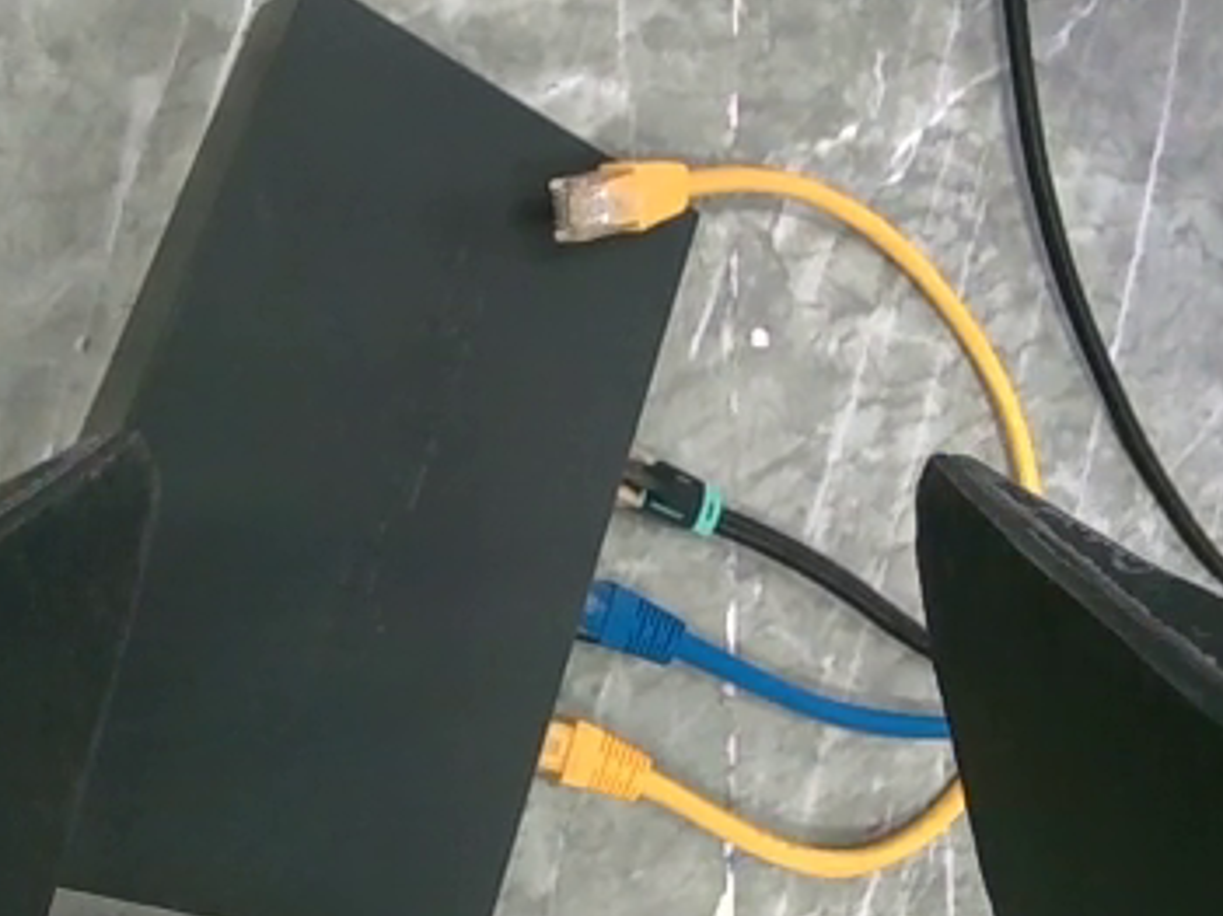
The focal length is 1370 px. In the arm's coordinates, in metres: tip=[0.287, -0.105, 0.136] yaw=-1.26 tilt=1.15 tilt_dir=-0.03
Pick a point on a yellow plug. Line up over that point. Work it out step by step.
Yellow plug: at (630, 197)
Where the gripper would land: (193, 489)
Offset right in the image ≈ 0.075 m
Offset up in the image ≈ 0.057 m
Image right, in the arm's axes = (cos(yaw), sin(yaw)) = (cos(-1.26), sin(-1.26)) = (0.306, -0.952)
Image up, in the arm's axes = (-sin(yaw), cos(yaw)) = (0.952, 0.306)
Move = offset right * image right + offset up * image up = 0.075 * (0.306, -0.952) + 0.057 * (0.952, 0.306) = (0.077, -0.054) m
Target = tip + move = (0.287, -0.105) + (0.077, -0.054) = (0.364, -0.159) m
Length of the move = sqrt(0.077^2 + (-0.054)^2) = 0.094 m
Lined up already (within 0.02 m)? 0.094 >= 0.02, so no
